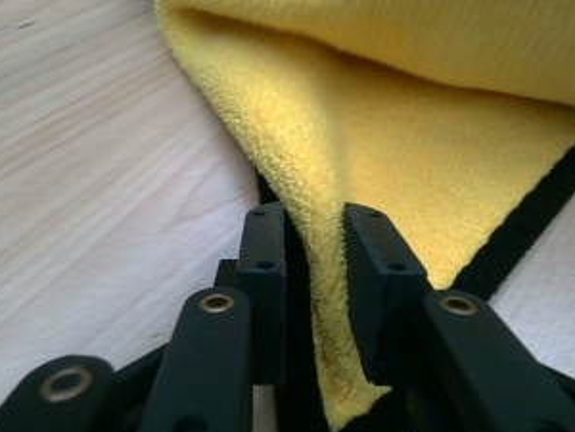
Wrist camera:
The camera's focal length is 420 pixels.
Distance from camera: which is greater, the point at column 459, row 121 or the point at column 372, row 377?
the point at column 459, row 121
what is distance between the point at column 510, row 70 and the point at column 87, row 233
141 mm
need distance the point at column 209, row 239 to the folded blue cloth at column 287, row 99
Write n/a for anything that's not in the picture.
n/a
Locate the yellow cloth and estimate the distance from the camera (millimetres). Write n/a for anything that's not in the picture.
column 441, row 129, 134 mm
